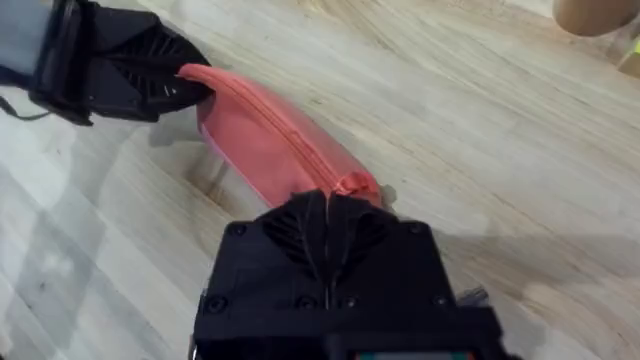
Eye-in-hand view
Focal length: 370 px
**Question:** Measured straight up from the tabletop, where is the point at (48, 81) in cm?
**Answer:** 14.4 cm

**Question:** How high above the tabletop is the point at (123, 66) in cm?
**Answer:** 10.9 cm

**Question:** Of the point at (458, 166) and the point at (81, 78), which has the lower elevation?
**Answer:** the point at (458, 166)

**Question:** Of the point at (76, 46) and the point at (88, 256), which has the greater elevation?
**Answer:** the point at (76, 46)

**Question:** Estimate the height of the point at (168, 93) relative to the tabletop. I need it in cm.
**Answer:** 9.0 cm

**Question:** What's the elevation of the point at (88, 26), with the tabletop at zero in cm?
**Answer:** 12.8 cm

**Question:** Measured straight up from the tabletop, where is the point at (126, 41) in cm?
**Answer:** 11.5 cm

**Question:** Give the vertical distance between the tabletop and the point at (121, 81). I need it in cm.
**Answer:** 11.3 cm

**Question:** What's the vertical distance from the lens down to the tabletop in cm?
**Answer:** 33.5 cm

